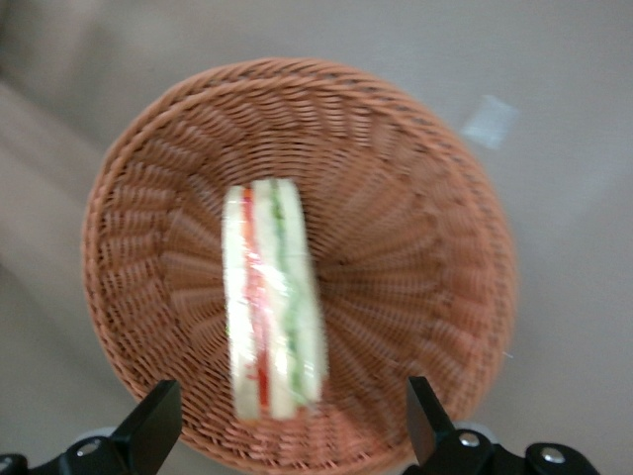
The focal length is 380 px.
Not the length, the width: how wide is the sandwich in metres? About 0.052 metres, judging by the image.
Find the depth of the sandwich. Use metres. Somewhere near 0.214 metres.
